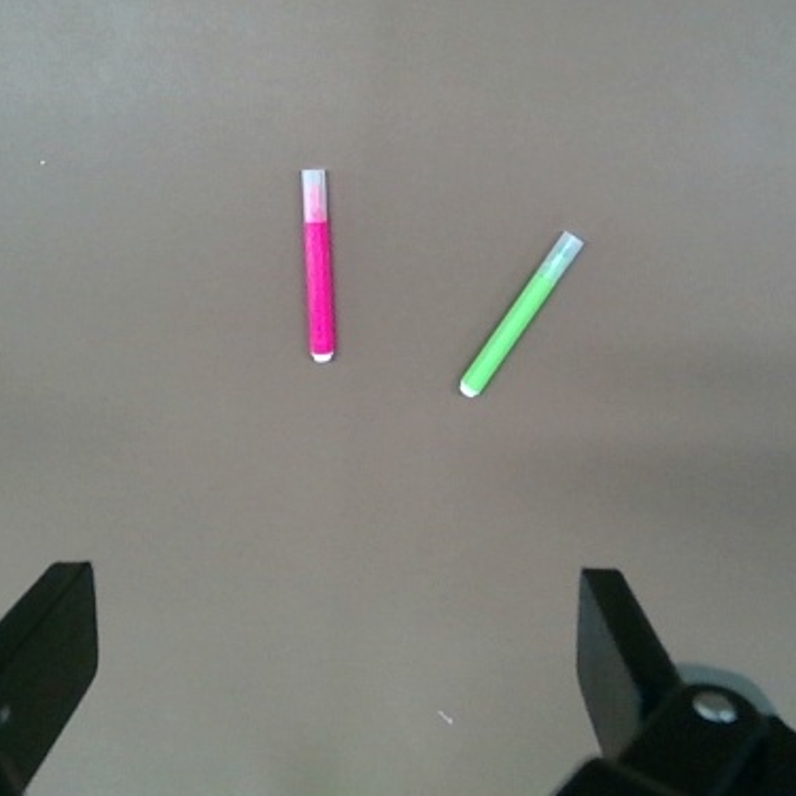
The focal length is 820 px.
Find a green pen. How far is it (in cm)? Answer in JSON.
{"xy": [567, 249], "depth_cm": 55.9}
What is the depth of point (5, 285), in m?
0.582
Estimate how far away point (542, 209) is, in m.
0.560
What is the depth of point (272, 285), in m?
0.575
